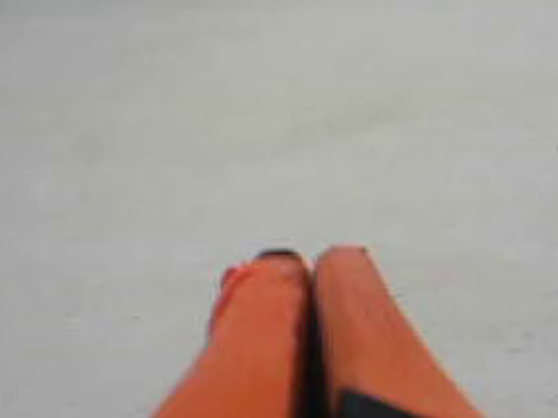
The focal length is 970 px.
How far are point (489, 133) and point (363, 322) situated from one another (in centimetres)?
43.3

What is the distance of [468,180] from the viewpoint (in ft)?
1.586

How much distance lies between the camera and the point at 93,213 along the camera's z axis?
1.609 ft

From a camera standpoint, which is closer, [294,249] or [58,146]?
[294,249]

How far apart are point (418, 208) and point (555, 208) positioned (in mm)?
63

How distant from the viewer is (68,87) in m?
0.600

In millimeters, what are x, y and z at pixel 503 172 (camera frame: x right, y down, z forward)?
(112, -18, 486)

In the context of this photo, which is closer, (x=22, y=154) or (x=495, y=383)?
(x=495, y=383)

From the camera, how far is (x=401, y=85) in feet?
1.858

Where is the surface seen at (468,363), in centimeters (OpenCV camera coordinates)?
(7.3, 5.9, 38.7)

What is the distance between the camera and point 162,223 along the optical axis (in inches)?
18.78

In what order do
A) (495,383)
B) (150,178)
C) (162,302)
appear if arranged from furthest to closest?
(150,178) > (162,302) > (495,383)

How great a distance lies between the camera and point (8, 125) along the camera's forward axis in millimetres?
568

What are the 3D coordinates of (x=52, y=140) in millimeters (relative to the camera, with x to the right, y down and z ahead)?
(-128, -38, 550)

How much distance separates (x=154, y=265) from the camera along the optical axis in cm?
45.3

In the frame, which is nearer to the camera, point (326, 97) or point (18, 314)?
point (18, 314)

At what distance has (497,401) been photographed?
1.221 feet

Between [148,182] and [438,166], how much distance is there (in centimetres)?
15.0

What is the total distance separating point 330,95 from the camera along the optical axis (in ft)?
1.856

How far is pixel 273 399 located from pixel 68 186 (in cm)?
44.0

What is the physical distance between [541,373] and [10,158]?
305 mm

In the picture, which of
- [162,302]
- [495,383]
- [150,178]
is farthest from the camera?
[150,178]
